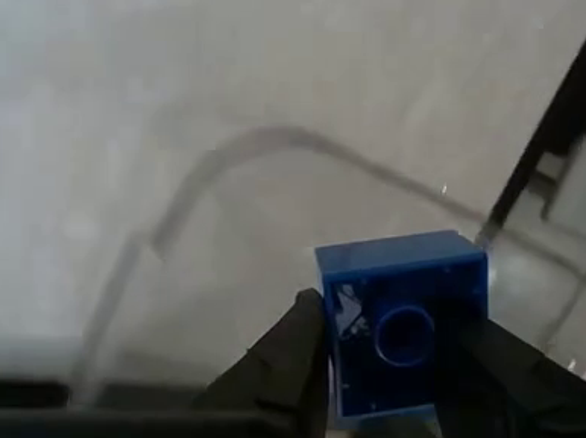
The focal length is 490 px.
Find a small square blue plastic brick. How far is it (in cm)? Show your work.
Location: (406, 282)
Opposite edges: (399, 236), (421, 411)
Size in pixels = √((421 − 399)² + (411 − 236)²) = 176 px
True size ≈ 3.3 cm
Depth = focal length × true size ÷ size in pixels = 490 × 3.3 ÷ 176 = 9.2 cm
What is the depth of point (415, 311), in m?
0.087
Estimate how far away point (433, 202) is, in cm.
32.2
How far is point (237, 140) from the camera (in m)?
0.247
